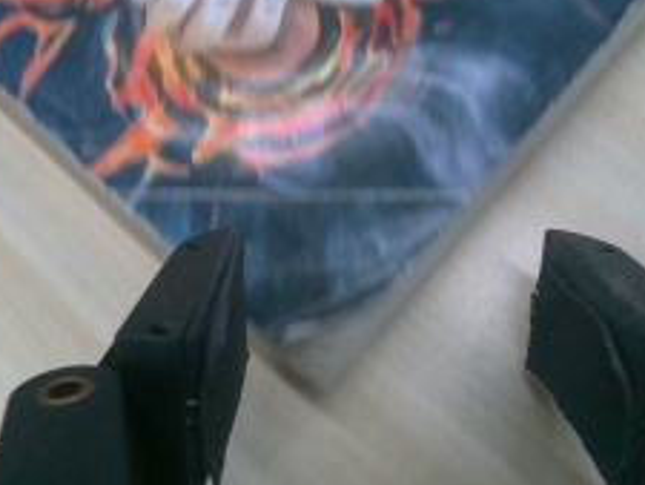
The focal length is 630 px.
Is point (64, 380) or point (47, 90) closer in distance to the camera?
point (64, 380)

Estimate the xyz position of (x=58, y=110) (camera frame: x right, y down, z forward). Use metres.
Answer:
(-0.054, -0.027, 0.129)

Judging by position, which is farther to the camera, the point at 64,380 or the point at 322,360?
the point at 322,360

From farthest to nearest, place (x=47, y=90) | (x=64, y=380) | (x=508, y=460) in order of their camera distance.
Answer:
(x=47, y=90), (x=508, y=460), (x=64, y=380)

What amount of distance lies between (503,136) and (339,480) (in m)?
0.068

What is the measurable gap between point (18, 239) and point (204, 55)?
0.055 metres

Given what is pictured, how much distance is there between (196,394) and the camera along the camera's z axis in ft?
0.225

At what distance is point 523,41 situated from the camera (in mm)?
117

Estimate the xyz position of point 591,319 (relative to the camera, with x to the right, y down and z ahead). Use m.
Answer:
(0.033, 0.010, 0.076)

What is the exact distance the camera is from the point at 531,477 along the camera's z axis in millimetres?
104

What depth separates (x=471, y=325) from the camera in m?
0.113

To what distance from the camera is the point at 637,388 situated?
2.70 inches

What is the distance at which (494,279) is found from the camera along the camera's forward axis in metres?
0.115

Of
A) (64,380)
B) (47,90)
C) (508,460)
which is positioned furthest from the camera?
(47,90)

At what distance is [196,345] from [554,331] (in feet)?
0.160

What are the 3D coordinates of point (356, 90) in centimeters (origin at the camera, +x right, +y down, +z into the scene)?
(0.7, -2.9, 12.0)

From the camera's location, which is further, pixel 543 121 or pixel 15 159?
pixel 15 159

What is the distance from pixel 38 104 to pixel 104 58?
0.054ft

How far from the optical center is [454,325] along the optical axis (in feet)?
0.372

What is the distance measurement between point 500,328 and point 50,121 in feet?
0.321

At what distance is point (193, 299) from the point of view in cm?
7.4

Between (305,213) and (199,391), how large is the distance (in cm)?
5.1

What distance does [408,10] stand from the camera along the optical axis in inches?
4.85
